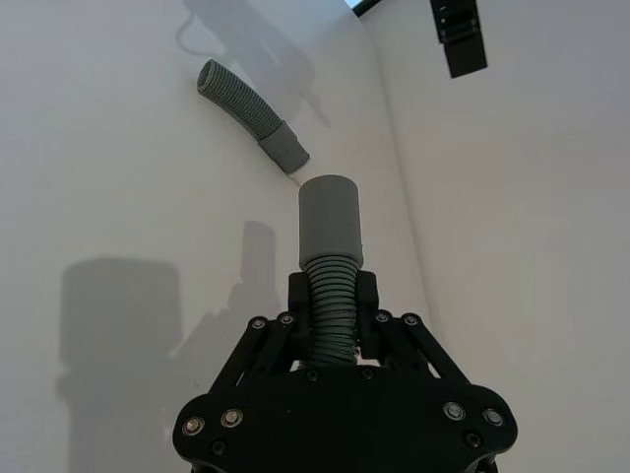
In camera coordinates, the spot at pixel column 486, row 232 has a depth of 56 centimetres.
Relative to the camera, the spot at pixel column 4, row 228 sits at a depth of 17 centimetres.
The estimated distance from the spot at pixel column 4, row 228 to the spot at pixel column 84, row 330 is 6 centimetres.
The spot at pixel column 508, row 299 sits 53 centimetres from the camera.
